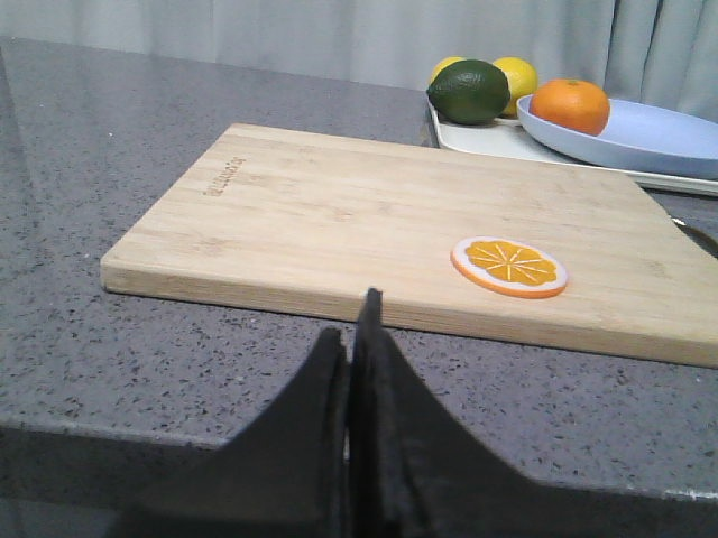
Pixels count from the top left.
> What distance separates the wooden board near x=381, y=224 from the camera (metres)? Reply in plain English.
Measured from the camera, the wooden board near x=381, y=224 is 0.318 metres away.
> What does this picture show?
A light wooden board with an orange slice on it sits on a speckled grey countertop, with more fruit, a white tray and a pale blue dish behind it and a dark gripper in front.
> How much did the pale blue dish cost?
Can't tell from the photo.
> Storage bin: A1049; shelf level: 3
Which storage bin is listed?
The storage bin listed is A1049.
